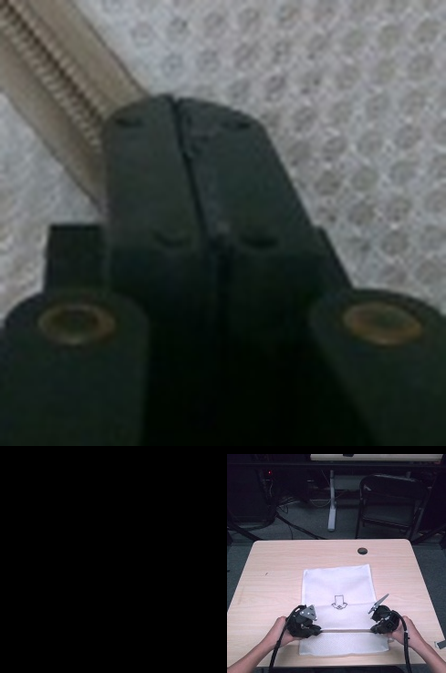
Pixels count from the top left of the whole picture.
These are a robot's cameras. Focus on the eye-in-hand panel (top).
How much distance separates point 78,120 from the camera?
9.8 cm

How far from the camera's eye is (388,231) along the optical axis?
0.099 meters

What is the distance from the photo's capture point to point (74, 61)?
98mm

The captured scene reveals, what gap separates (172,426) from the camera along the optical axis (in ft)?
0.255

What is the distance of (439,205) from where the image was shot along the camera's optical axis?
0.099 m

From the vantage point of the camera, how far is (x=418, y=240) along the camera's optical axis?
0.326 ft

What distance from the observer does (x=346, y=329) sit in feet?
0.229

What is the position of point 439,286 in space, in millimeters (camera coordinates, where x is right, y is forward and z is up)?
(22, 100, -6)

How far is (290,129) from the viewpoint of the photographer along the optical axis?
0.099m

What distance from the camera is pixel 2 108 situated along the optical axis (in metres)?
0.097
